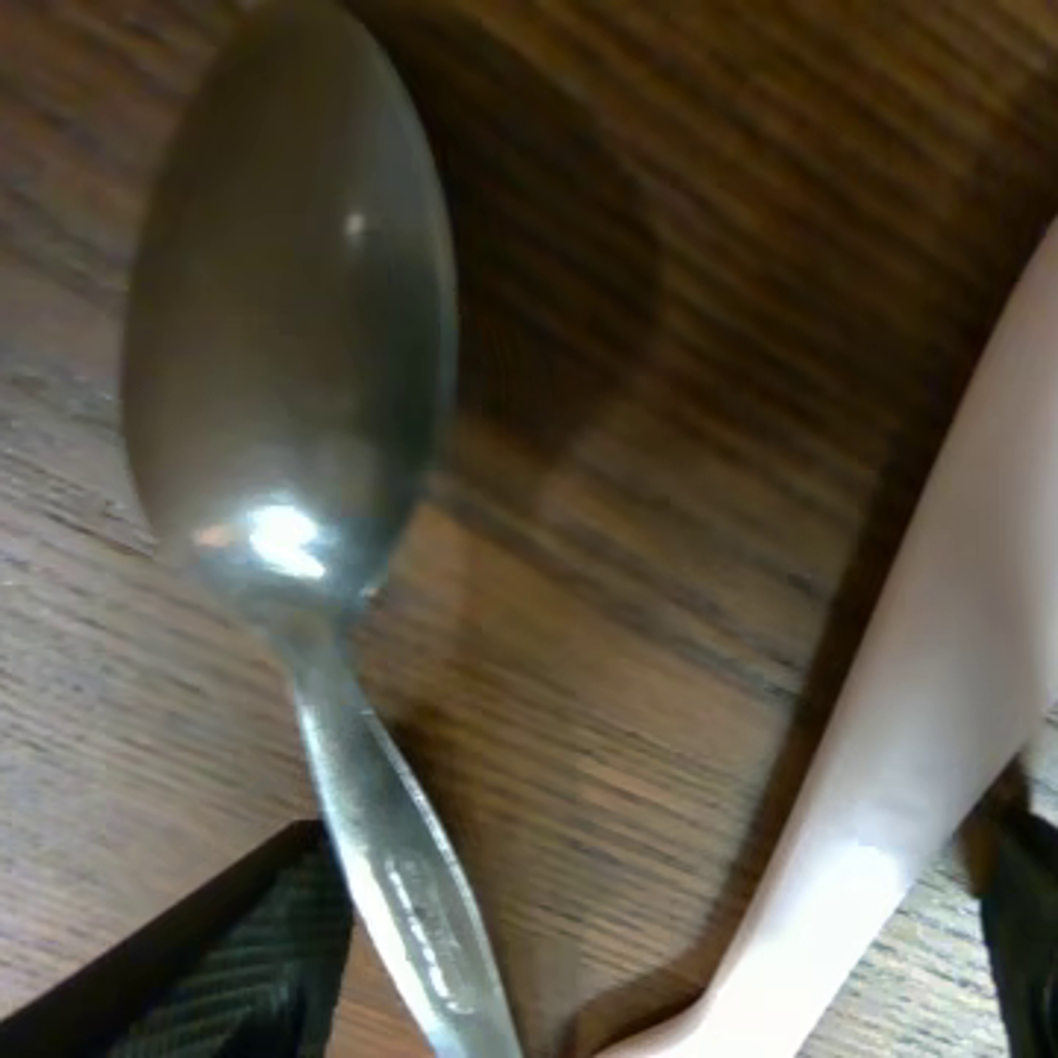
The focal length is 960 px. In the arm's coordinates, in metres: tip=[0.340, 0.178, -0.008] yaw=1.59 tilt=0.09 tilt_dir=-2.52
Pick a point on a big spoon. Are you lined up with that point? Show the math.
Big spoon: at (289, 377)
Going straight down, the gripper lands at: (664, 855)
Offset right in the picture ≈ -0.024 m
Offset up in the picture ≈ 0.052 m
Picture right, in the arm's axes = (cos(yaw), sin(yaw)) = (cos(1.59), sin(1.59)) = (-0.019, 1.000)
Picture up, in the arm's axes = (-sin(yaw), cos(yaw)) = (-1.000, -0.019)
Move = offset right × picture right + offset up × picture up = -0.024 × (-0.019, 1.000) + 0.052 × (-1.000, -0.019) = (-0.052, -0.025) m
New position = tip + move = (0.340, 0.178) + (-0.052, -0.025) = (0.288, 0.153) m
Distance to move = √((-0.052)² + (-0.025)²) = 0.058 m
Lined up (within 0.02 m)? 0.058 ≥ 0.02, so no
